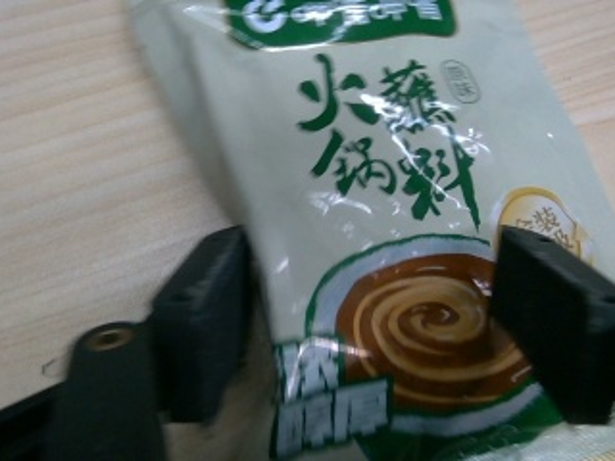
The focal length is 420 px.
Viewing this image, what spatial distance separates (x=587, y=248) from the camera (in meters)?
0.112

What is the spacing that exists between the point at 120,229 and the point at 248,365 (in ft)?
0.177

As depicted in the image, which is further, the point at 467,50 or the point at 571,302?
the point at 467,50

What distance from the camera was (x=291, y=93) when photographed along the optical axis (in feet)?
0.396

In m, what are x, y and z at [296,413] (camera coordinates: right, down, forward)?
(-0.002, 0.036, 0.081)

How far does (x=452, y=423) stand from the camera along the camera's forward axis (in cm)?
8.7

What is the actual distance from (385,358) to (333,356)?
0.45 inches

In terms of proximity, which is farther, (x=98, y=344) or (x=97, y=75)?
(x=97, y=75)

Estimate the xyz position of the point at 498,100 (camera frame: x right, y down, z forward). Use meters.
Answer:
(0.061, -0.041, 0.128)

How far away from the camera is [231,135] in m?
0.112

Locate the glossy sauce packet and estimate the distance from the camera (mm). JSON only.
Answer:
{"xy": [391, 193], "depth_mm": 110}

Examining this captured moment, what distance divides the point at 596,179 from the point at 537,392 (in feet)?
0.238

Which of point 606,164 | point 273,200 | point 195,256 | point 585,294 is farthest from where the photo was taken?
point 606,164

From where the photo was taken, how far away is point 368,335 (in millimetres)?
89

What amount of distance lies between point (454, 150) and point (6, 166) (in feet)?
0.421

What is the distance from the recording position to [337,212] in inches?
4.13

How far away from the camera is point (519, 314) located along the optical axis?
78 millimetres

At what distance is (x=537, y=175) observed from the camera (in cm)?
12.0
